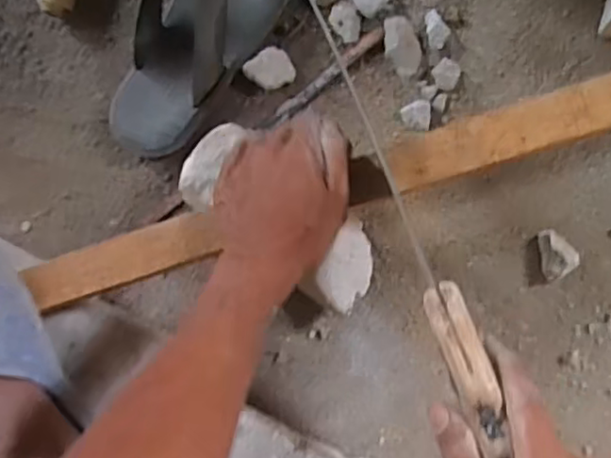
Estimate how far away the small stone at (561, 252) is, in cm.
56.2
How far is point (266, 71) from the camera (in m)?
0.61
